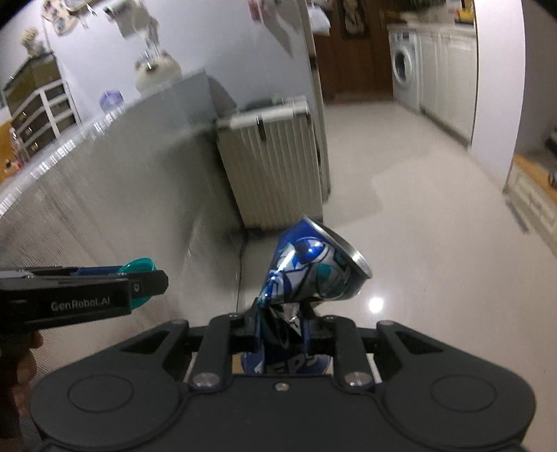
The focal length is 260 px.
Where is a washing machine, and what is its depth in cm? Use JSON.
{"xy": [405, 57], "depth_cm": 180.9}
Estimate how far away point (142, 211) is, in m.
0.445
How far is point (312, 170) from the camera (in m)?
0.919
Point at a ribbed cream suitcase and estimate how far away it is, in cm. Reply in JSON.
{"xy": [267, 148], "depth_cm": 85.9}
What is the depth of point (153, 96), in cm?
47.7
